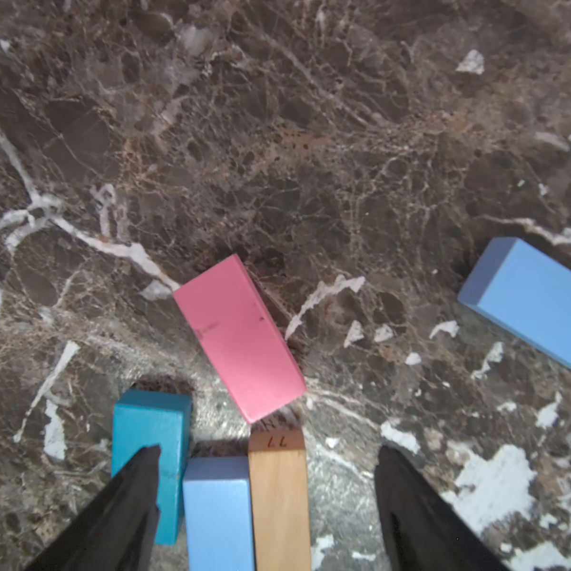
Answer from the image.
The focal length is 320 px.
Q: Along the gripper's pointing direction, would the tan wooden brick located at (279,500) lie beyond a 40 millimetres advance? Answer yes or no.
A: No
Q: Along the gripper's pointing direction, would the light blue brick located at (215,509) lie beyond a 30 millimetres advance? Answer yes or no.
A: No
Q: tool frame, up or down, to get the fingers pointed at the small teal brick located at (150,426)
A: Down
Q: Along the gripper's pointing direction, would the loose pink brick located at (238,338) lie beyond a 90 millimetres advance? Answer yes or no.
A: No
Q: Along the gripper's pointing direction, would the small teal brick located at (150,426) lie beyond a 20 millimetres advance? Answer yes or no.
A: Yes
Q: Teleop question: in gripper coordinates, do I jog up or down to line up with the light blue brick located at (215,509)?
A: Down
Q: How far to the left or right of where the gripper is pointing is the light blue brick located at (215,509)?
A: 0.023 metres to the left
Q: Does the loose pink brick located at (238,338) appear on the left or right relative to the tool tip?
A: Left
